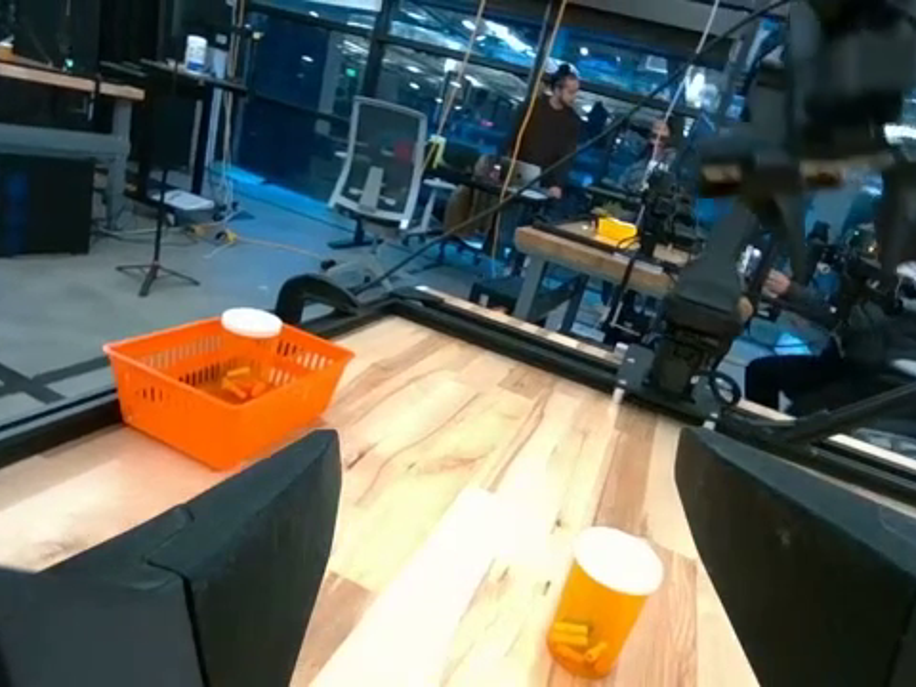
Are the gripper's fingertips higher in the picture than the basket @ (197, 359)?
no
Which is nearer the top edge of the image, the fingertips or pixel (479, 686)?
the fingertips
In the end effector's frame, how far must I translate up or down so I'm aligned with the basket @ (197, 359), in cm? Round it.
down by 11cm
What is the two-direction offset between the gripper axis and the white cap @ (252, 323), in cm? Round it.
left by 17cm, down by 9cm
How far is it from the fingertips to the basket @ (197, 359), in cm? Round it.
42cm
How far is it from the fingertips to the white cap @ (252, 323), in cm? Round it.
40cm
